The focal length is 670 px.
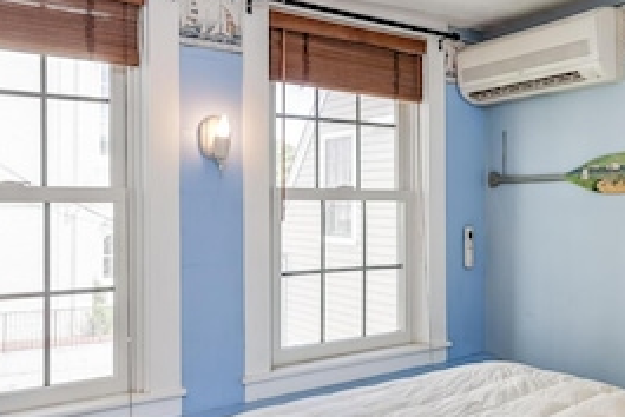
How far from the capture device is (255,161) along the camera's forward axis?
2.88 metres

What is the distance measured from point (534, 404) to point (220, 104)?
1.67 metres

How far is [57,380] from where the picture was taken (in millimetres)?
2620

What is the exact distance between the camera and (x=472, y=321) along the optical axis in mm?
3485

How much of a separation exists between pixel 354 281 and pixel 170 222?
3.21ft

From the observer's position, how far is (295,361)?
10.0ft

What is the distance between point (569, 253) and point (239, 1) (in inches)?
73.0

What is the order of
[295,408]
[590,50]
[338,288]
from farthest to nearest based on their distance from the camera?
[338,288]
[590,50]
[295,408]

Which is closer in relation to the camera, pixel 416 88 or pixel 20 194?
pixel 20 194

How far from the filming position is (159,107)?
2675 millimetres

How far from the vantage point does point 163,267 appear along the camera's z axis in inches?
105

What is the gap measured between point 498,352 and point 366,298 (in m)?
0.81

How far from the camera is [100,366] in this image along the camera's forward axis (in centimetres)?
268

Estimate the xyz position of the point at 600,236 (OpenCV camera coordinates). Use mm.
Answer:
(1318, 129, 2878)

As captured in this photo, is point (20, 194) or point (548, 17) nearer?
point (20, 194)

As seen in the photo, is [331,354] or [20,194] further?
[331,354]

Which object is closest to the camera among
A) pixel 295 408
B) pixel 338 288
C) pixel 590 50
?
pixel 295 408

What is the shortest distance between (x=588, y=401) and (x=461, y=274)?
1.31 metres

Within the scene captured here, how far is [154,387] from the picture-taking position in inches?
104

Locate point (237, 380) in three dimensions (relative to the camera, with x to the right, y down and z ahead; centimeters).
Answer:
(-29, 71, 284)

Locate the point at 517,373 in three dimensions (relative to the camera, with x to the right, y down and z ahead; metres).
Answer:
(0.82, 0.65, 2.55)

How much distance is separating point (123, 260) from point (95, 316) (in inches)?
9.1

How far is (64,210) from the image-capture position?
2.65m
